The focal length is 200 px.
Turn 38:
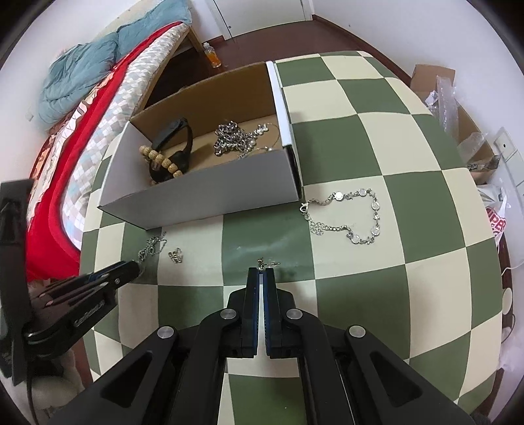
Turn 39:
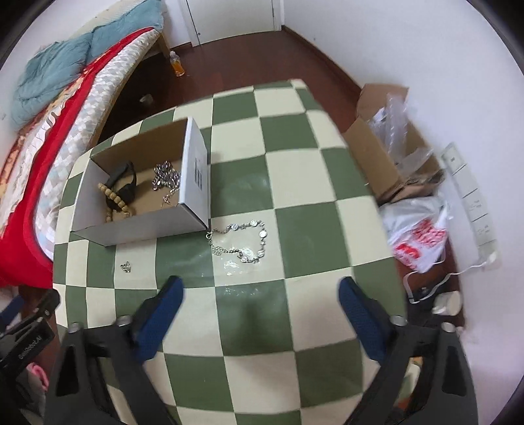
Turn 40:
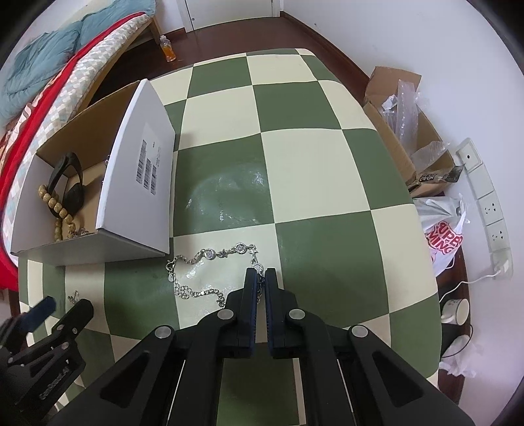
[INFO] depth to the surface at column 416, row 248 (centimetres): 12.7
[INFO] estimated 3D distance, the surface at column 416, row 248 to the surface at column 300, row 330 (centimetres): 12.6
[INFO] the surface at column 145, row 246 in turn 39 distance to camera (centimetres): 23.0
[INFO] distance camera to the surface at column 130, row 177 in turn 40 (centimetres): 9.5
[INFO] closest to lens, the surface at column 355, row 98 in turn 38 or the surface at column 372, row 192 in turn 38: surface at column 372, row 192 in turn 38
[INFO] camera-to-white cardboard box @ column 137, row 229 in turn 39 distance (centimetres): 19.7
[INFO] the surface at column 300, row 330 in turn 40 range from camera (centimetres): 7.1
